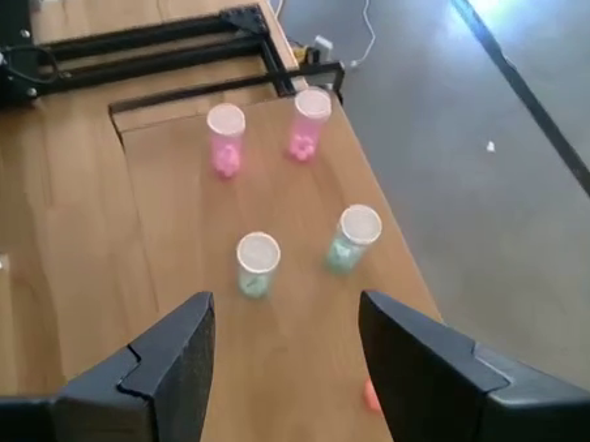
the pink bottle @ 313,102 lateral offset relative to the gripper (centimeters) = right by 3.2
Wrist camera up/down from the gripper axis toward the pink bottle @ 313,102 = up
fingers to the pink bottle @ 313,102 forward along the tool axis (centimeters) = 22.5
